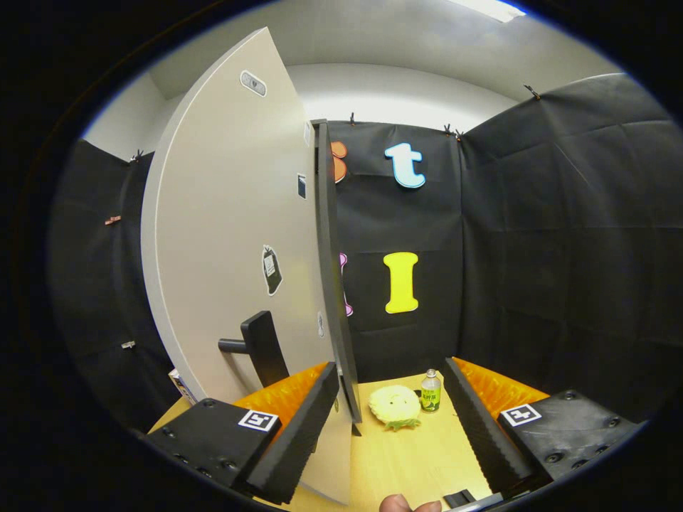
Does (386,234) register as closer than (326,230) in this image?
No

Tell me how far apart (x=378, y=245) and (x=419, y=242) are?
0.195 meters

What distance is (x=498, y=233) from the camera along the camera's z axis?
82.2 centimetres

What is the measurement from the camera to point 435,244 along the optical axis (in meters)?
1.015

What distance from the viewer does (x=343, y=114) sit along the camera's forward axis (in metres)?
1.003

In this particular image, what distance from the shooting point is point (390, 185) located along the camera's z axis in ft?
3.240

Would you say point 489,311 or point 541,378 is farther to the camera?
point 489,311

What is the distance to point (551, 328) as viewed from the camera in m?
0.535

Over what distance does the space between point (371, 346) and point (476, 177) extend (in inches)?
41.85

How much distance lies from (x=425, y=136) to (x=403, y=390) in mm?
1304

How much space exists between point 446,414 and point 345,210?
944 mm

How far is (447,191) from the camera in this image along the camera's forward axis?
1016mm

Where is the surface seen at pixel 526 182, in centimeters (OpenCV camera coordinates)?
(68.2, -34.2, 63.9)

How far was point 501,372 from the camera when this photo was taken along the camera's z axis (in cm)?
74.6

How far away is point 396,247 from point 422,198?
29.2cm

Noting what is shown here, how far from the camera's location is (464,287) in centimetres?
101.3

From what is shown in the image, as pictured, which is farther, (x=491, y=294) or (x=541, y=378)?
(x=491, y=294)

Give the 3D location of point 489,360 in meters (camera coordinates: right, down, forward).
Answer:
(0.677, 0.576, 0.840)

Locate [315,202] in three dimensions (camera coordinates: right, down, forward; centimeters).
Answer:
(-5.2, -11.6, 43.3)

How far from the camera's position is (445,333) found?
3.371ft

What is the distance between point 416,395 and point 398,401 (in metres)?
0.074
